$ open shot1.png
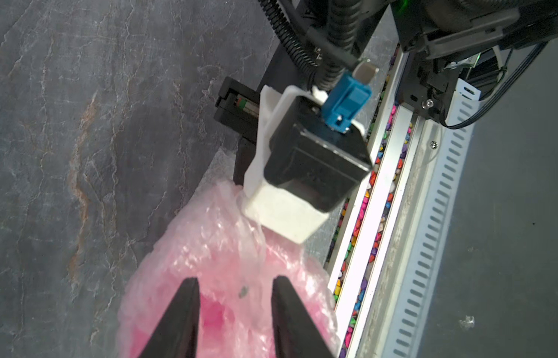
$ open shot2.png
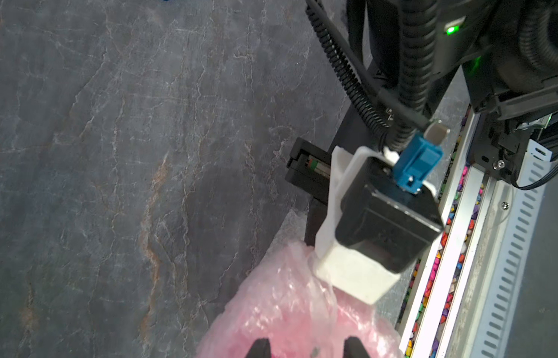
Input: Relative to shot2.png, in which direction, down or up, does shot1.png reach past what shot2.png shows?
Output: down
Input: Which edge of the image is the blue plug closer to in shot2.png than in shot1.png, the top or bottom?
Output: bottom
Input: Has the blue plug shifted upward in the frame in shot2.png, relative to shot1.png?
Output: no
